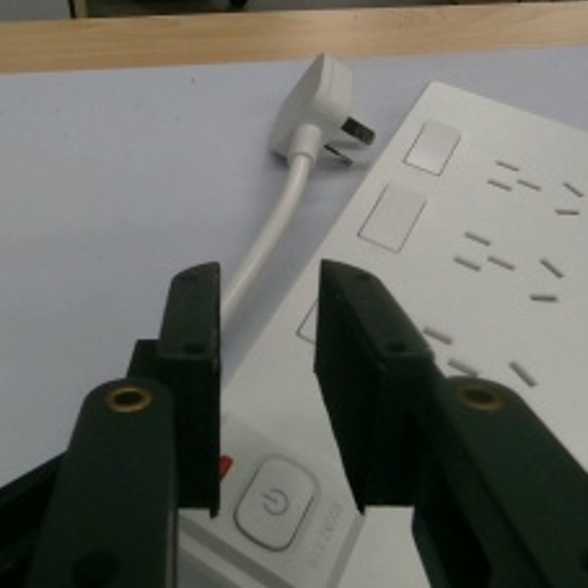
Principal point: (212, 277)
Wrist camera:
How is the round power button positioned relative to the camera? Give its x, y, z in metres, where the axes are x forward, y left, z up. (0.121, -0.014, -0.049)
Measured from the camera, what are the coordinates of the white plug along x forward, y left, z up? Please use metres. (0.213, -0.041, 0.063)
